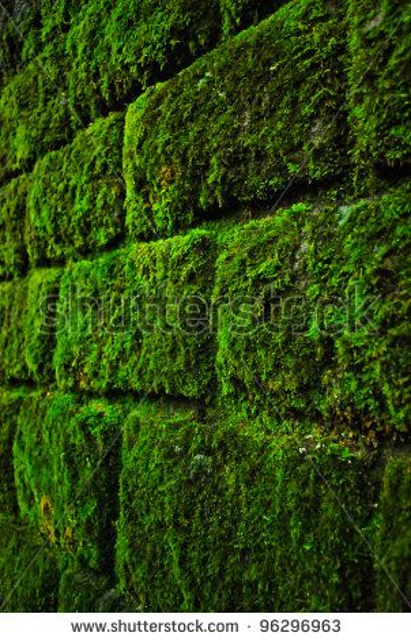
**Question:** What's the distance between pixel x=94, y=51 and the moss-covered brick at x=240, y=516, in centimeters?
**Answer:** ~73.0 centimeters

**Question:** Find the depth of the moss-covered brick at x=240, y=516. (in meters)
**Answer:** ~0.964 meters

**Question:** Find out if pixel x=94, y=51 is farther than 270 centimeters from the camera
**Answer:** nope

